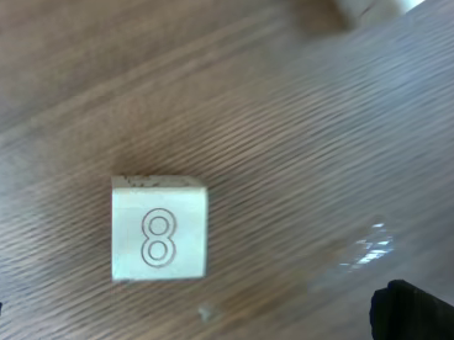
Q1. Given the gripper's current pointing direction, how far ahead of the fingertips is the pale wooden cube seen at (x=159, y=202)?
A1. 0.039 m

